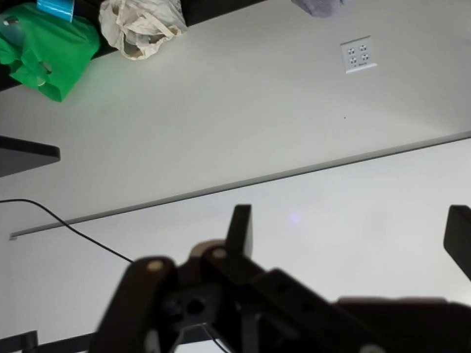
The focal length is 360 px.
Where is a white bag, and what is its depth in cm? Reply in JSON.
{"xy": [141, 22], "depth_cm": 139.9}
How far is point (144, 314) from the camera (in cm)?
8.8
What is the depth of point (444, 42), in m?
1.311
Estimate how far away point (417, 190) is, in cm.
130.7
